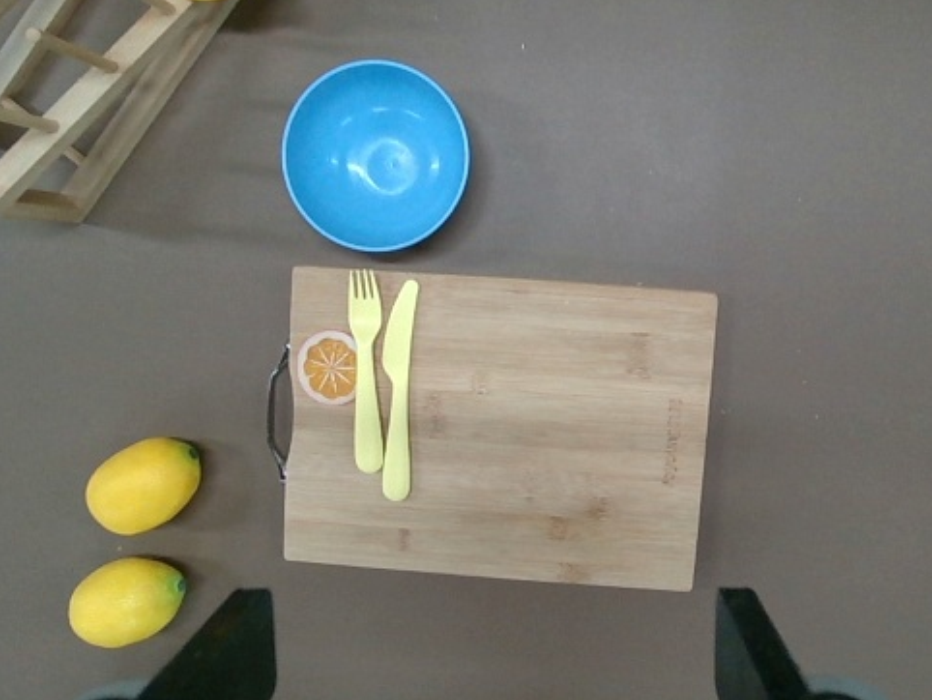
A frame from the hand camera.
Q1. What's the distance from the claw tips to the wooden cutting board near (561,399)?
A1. roughly 0.416 meters

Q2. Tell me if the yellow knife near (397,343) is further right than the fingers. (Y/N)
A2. N

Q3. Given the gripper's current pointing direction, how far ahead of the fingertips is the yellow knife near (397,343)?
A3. The yellow knife near (397,343): 0.414 meters.

